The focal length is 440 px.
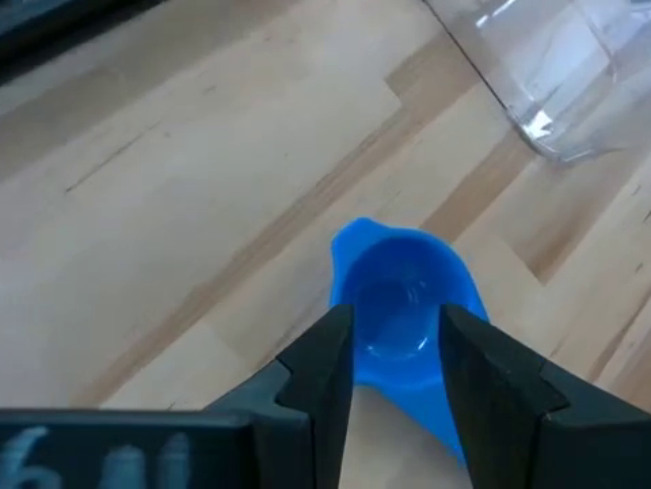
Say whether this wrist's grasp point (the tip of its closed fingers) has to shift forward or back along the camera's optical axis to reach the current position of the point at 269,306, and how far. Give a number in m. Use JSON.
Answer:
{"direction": "forward", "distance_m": 0.044}

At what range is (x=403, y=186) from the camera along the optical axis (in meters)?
0.173

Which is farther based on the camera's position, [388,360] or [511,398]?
[388,360]

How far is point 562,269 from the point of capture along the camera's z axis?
186 mm

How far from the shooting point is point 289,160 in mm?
162

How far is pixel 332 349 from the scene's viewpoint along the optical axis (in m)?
0.078

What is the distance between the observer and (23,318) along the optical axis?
134 millimetres

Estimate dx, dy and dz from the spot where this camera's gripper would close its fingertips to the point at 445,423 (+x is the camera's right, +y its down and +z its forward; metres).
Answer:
(0.020, 0.038, 0.031)

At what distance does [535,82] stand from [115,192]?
18.4 centimetres

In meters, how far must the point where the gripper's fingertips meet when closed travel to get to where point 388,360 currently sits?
0.043

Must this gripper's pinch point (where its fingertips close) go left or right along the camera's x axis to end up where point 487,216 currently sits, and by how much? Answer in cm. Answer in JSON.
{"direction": "right", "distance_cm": 4.9}

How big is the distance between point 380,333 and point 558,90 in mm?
149

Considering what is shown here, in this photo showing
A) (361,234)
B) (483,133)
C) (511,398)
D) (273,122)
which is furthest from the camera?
(483,133)

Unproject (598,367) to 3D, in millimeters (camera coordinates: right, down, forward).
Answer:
(120, 54, 182)

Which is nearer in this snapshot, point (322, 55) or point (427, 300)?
point (427, 300)

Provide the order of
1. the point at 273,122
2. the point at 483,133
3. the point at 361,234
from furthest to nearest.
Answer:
1. the point at 483,133
2. the point at 273,122
3. the point at 361,234

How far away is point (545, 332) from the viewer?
0.178m

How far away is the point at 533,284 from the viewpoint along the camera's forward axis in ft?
0.592

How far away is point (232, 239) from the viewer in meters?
0.152

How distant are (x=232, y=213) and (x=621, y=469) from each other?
0.434 feet

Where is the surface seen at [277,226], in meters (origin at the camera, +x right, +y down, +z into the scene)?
(-0.017, -0.006, 0.157)

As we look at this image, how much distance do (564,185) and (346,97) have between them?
0.109m

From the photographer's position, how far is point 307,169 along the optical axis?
0.164m

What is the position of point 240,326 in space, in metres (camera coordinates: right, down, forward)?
(-0.028, 0.027, 0.148)

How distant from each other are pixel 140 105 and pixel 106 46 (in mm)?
22

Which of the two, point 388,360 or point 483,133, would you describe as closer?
point 388,360

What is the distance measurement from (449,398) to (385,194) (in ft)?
0.303
